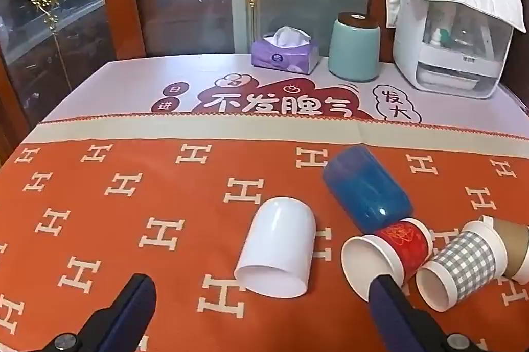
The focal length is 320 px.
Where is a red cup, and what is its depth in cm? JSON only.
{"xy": [409, 237], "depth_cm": 28.5}
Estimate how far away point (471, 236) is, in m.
0.28
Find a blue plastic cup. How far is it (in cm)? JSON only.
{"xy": [354, 178], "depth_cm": 35.5}
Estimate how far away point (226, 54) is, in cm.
77.0
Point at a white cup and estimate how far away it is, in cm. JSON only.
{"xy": [278, 249], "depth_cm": 28.6}
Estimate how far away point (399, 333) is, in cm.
8.7
